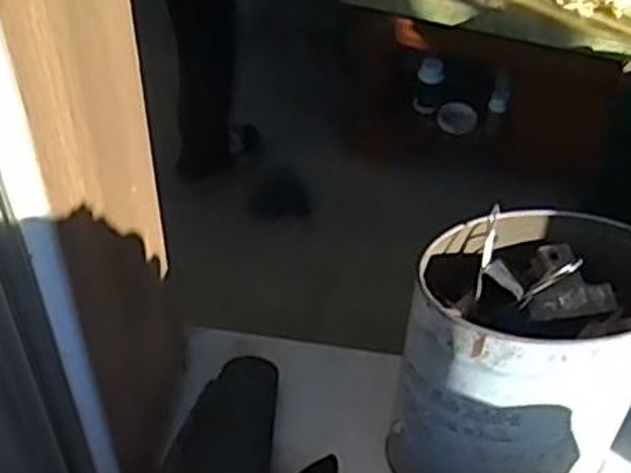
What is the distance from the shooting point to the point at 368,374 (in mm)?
495

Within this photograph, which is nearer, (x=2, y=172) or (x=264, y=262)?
(x=2, y=172)

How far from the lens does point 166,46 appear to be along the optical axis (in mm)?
1704

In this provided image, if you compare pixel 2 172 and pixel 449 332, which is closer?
pixel 2 172

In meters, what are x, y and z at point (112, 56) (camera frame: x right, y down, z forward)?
(-0.074, -0.066, 0.297)

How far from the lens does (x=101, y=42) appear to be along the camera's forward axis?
28.4 cm

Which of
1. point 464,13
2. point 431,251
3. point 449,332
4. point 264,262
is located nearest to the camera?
point 449,332

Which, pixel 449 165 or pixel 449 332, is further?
pixel 449 165

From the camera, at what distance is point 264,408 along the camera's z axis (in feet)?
1.43

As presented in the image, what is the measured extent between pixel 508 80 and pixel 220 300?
0.79 m

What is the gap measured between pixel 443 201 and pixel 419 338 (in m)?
1.64

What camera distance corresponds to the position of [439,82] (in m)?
1.83

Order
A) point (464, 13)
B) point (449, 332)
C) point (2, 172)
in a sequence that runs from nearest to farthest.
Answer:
point (2, 172)
point (449, 332)
point (464, 13)

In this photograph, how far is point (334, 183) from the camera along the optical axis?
80.50 inches

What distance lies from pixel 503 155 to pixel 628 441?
1457 mm

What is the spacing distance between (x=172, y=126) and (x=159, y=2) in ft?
0.96

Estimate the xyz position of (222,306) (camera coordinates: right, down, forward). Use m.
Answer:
(-0.202, 0.151, 1.788)

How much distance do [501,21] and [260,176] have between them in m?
0.60

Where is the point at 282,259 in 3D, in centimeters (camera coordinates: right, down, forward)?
(-7.2, 5.0, 182.7)

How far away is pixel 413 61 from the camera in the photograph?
5.973 ft

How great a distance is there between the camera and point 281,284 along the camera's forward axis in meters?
1.83

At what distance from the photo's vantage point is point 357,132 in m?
1.96

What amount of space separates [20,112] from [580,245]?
28.5cm
